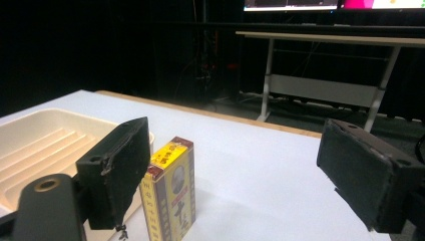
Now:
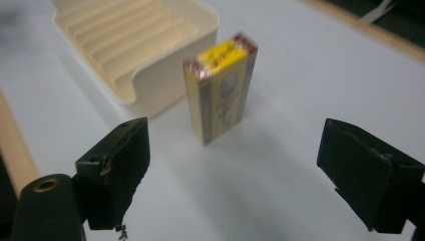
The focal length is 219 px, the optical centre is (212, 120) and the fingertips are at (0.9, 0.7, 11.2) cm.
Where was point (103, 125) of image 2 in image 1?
out of view
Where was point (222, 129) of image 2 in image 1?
[180, 231]
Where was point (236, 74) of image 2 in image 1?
[182, 167]
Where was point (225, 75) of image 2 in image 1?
[174, 167]
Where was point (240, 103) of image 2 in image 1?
[191, 198]
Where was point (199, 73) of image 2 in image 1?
[153, 170]
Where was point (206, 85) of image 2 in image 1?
[161, 179]
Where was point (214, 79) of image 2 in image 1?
[166, 172]
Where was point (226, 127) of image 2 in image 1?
[183, 228]
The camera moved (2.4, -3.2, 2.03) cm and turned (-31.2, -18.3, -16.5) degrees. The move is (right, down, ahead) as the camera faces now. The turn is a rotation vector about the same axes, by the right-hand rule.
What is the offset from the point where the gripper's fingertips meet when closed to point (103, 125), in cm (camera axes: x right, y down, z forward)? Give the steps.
Match in image 1: out of view, so can't triangulate
Depth ≈ 28.1 cm
Right of the camera = (x - centre x) × depth / focal length = (103 - 212) × 28.1 / 219 = -14.0 cm
Down from the camera = (y - centre y) × depth / focal length = (125 - 120) × 28.1 / 219 = 0.6 cm
Offset = (right, down, depth) - fingertips = (-14.0, 0.6, 28.1) - (0.9, 0.7, 11.2) = (-14.9, -0.1, 16.9) cm
Would the fingertips close on that exact spot? no
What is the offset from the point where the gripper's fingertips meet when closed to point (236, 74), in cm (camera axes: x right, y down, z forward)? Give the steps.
Match in image 1: (182, 167)
Lens distortion: small
With the camera's turn undone = (182, 167) rotated by (31.2, 18.3, 16.5) degrees = (259, 44)
Shift in y = 44 - 74 = -30 px
Pixels from centre = 44 - 120 = -76 px
Depth = (focal length × move down - pixels from centre × move ahead) / shift = (219 × (-3.2) - (-76) × 2.03) / (-30) = (-700.8 - (-154.28)) / (-30) = -546.52 / (-30) = 18.2 cm
Right of the camera = (x - centre x) × depth / focal length = (236 - 212) × 18.2 / 219 = 2.0 cm
Down from the camera = (y - centre y) × depth / focal length = (74 - 120) × 18.2 / 219 = -3.8 cm
Offset = (right, down, depth) - fingertips = (2.0, -3.8, 18.2) - (0.9, 0.7, 11.2) = (1.1, -4.5, 7.0) cm
Would the fingertips close on that exact spot? no
